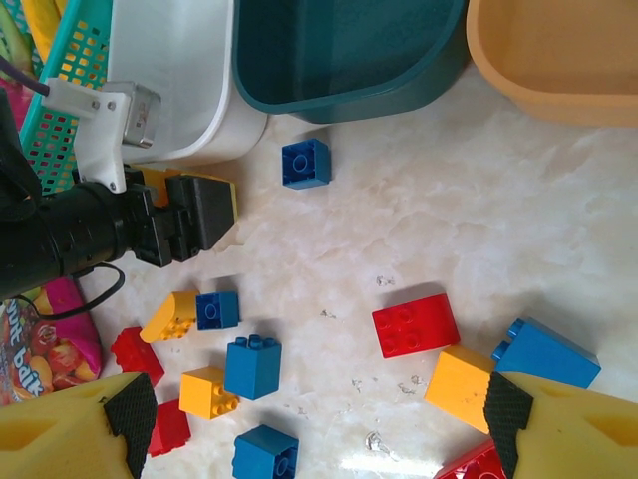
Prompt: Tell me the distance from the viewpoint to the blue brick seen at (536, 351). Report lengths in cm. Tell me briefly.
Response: Along the camera's viewing axis, the blue brick seen at (536, 351) is 20 centimeters out.

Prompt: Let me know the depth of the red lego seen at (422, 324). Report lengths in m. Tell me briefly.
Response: In this image, the depth of the red lego seen at (422, 324) is roughly 0.25 meters.

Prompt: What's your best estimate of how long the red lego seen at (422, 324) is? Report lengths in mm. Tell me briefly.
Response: A ruler laid along the red lego seen at (422, 324) would read about 50 millimeters.

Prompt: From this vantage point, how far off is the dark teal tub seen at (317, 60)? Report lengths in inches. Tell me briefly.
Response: The dark teal tub seen at (317, 60) appears at a camera distance of 13 inches.

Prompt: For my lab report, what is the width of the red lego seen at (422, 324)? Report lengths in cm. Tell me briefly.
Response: In reality, the red lego seen at (422, 324) is 3 centimeters wide.

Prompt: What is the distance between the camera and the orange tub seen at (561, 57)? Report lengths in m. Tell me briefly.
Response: The distance between the lens and the orange tub seen at (561, 57) is 0.23 meters.

